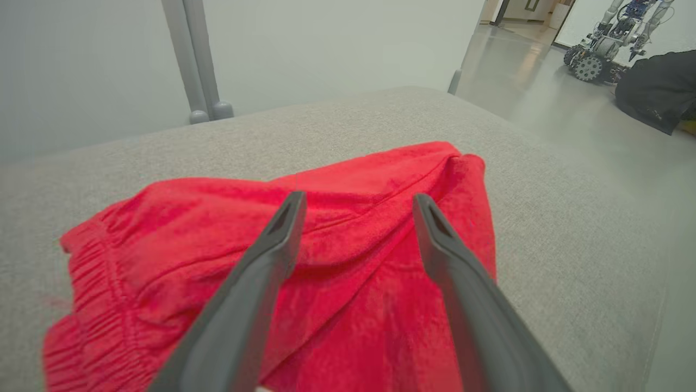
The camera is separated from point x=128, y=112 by 0.490 m.
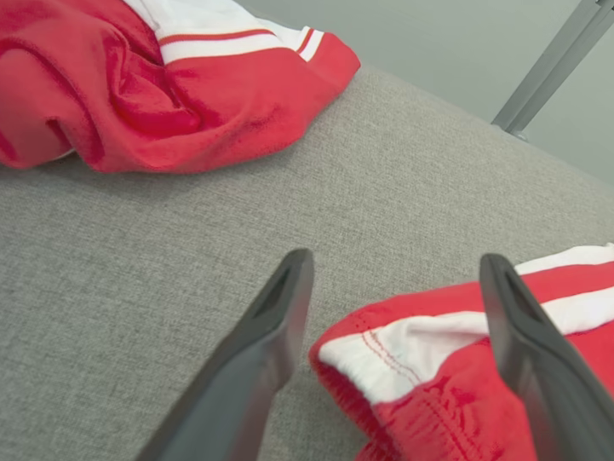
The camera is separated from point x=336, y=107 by 0.270 m.
